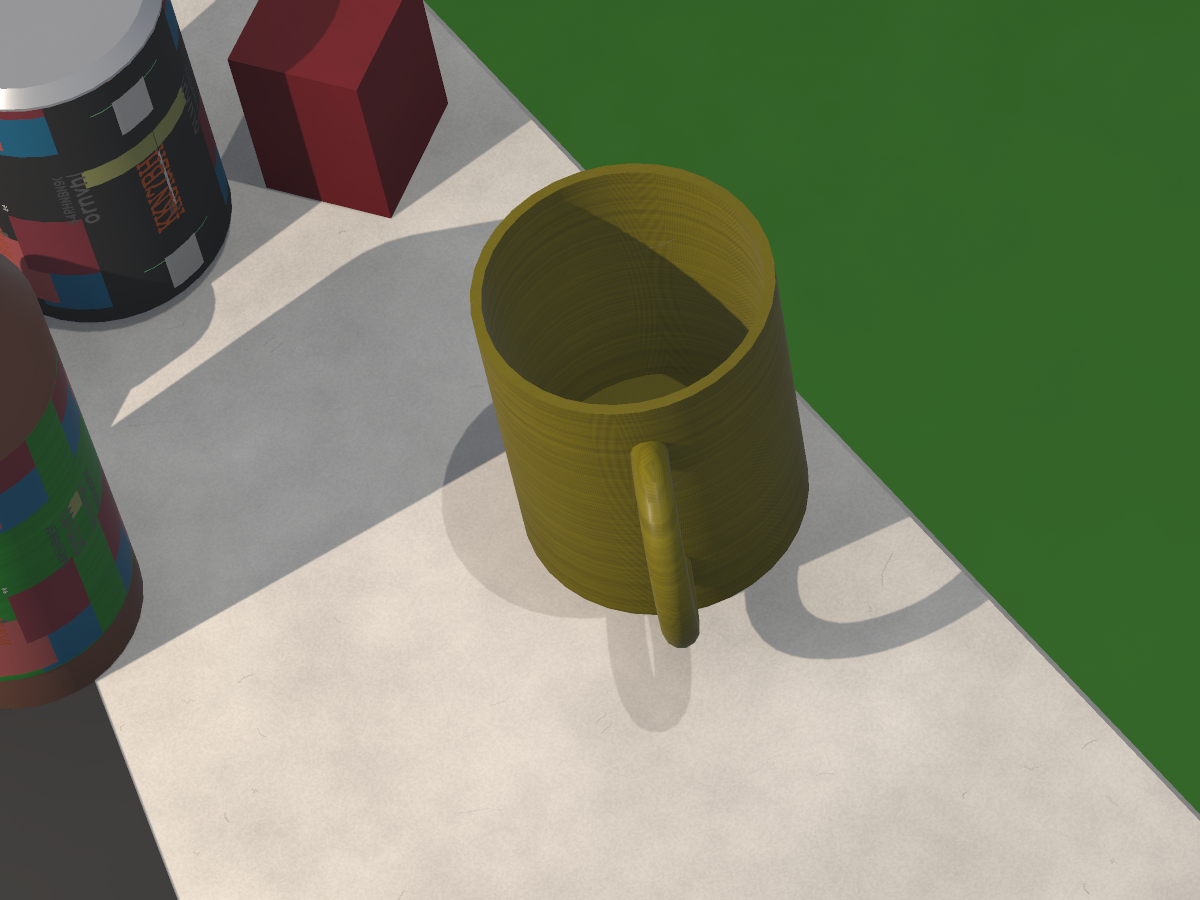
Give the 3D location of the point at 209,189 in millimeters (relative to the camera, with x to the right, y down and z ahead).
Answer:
(-112, -75, 1391)

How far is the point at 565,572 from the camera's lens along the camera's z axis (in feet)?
4.355

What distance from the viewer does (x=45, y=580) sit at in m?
1.292

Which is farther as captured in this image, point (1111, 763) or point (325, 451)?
point (325, 451)

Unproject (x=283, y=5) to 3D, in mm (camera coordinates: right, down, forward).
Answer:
(-90, -127, 1384)

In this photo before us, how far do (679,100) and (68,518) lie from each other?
1169 millimetres

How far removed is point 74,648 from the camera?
1321 mm

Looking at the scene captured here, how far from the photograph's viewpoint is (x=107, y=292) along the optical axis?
1388 mm

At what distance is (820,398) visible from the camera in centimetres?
231.2

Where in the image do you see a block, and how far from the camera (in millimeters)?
(339, 97), 1370 millimeters

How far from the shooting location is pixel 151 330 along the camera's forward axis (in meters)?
1.402

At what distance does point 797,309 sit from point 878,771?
3.487 ft

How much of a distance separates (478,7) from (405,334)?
43.26 inches

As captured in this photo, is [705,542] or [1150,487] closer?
[705,542]

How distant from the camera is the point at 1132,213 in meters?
2.349

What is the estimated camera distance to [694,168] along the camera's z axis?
7.866 feet

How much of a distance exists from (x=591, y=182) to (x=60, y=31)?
15.6 centimetres
